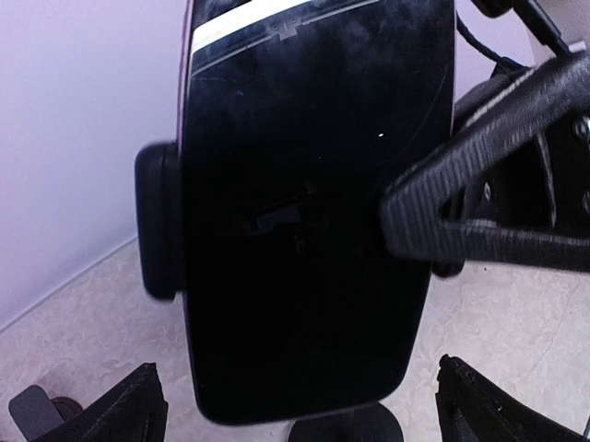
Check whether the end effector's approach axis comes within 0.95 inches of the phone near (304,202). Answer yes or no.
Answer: no
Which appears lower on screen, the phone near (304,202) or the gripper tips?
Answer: the gripper tips
